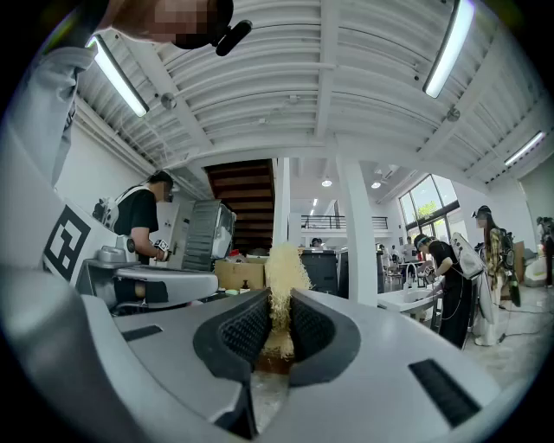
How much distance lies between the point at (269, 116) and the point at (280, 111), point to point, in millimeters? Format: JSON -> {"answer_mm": 190}
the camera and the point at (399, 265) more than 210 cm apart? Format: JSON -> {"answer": true}
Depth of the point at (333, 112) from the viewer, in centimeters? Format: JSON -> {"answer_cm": 139.8}
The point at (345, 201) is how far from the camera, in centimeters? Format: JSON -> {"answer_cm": 158.3}
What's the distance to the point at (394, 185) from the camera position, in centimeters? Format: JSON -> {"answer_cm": 330.6}
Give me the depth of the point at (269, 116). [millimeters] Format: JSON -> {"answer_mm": 1534}
